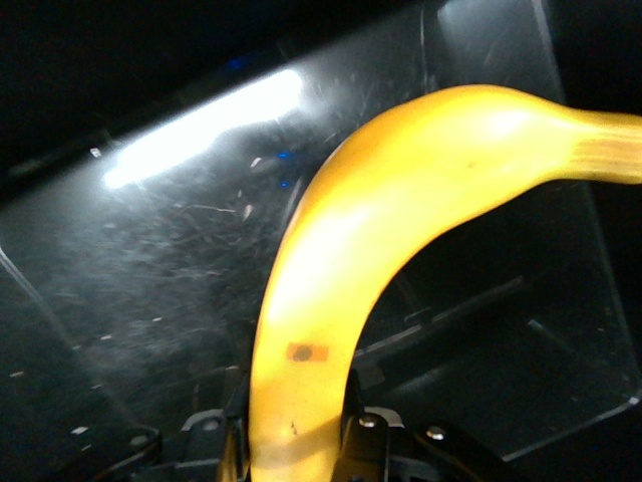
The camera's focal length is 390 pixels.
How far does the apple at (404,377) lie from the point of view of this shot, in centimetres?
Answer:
I don't see an apple.
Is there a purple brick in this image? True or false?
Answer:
False.
